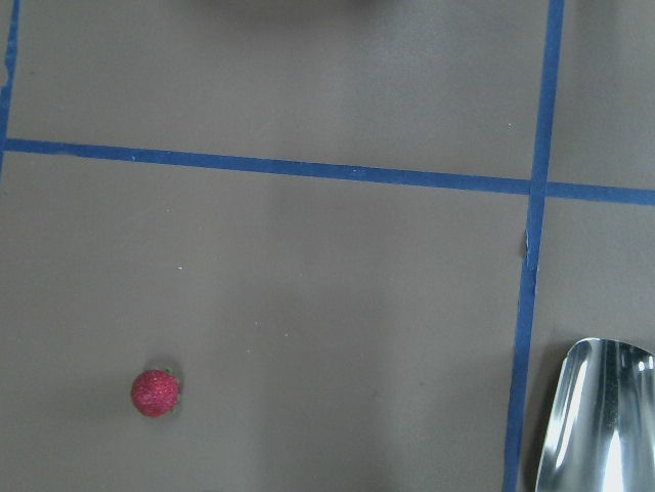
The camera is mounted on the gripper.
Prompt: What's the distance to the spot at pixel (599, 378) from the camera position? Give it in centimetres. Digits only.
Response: 30.1

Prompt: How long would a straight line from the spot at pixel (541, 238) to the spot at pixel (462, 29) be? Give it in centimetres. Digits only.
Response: 15.3

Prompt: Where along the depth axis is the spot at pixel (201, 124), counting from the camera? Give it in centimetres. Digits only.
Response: 34.6

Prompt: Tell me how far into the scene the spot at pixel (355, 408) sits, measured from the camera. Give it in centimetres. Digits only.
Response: 32.6

